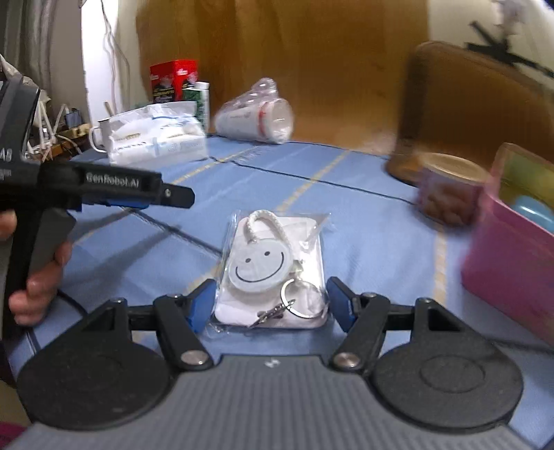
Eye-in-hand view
- further back: the red snack tin or the point at (456, 261): the red snack tin
- the point at (263, 344) compared to the point at (413, 77), nearer: the point at (263, 344)
